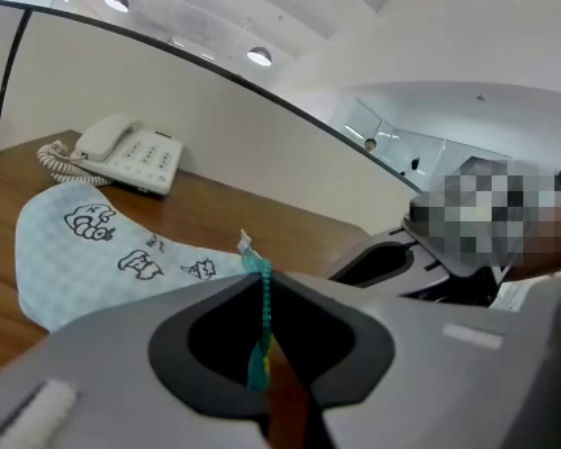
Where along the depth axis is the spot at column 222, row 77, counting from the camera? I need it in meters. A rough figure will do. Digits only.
0.4
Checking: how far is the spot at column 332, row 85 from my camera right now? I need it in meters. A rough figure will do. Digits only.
3.0
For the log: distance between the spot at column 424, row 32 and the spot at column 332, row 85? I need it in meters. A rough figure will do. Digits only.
1.9
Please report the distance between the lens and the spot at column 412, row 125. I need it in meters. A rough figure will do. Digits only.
3.4
